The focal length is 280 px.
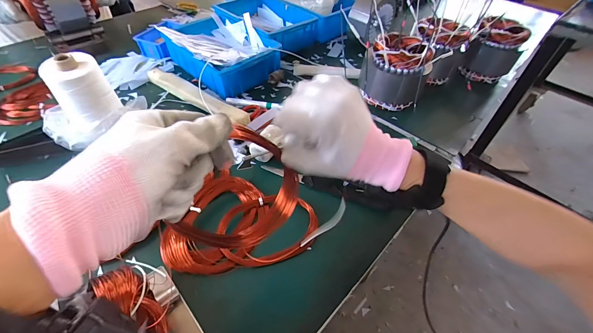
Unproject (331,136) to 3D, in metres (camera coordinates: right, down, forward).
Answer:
(0.031, -0.026, 0.244)

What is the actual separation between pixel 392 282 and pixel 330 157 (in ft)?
3.575

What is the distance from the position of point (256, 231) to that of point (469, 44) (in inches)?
27.63

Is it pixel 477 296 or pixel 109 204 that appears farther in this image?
pixel 477 296

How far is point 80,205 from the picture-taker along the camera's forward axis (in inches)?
5.08

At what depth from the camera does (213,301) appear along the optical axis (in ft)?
1.328

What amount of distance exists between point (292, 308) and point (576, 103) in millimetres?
2133

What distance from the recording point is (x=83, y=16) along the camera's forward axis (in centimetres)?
76.5

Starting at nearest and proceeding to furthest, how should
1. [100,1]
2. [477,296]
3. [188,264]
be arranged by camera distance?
1. [188,264]
2. [100,1]
3. [477,296]

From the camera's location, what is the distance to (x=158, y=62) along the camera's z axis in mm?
757

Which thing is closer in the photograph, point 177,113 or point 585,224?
point 177,113

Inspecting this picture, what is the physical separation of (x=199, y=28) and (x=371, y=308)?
112.0 centimetres

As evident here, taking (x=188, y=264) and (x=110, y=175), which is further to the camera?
(x=188, y=264)

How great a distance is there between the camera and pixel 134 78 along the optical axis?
714 mm

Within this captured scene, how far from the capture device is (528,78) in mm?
911

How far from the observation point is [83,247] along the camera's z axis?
0.133m

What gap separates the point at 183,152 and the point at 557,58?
1528 millimetres

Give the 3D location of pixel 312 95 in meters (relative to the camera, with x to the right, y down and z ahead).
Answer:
(0.015, -0.064, 0.252)

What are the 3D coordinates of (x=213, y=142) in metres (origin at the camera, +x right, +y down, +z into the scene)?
(-0.057, -0.016, 0.190)

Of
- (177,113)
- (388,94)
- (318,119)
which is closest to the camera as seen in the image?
(177,113)

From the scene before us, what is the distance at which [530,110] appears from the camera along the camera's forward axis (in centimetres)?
222.3

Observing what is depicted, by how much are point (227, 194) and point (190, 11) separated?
814 millimetres

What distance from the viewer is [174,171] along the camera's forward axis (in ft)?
0.524
